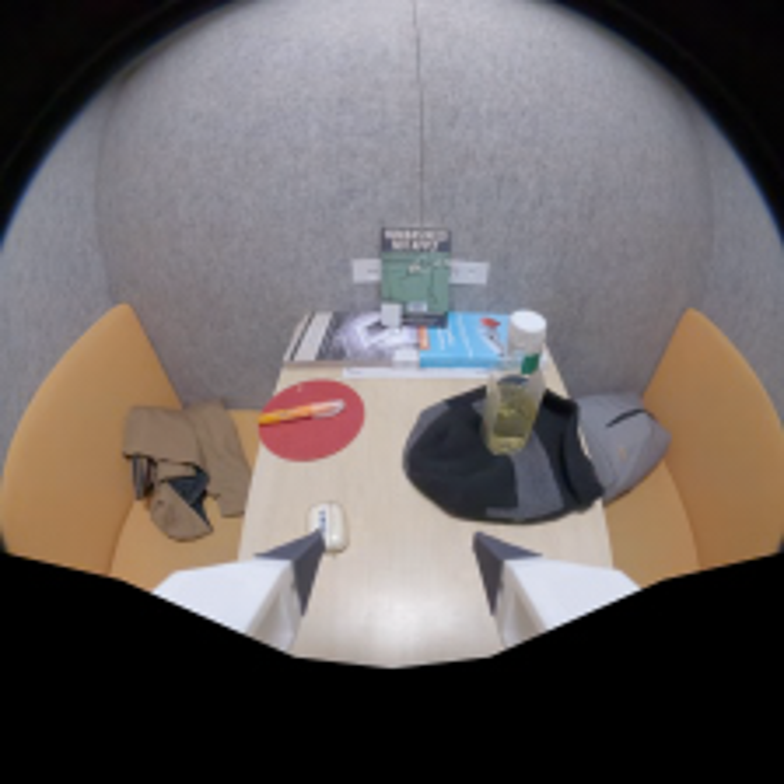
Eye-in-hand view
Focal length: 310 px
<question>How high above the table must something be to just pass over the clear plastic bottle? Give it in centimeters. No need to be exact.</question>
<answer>21cm</answer>
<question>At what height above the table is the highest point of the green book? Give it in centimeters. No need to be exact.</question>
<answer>21cm</answer>
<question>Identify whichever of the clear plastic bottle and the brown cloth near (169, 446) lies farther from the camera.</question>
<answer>the brown cloth</answer>
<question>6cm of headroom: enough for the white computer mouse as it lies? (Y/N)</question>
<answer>Y</answer>
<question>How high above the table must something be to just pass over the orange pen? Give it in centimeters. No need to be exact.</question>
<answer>2cm</answer>
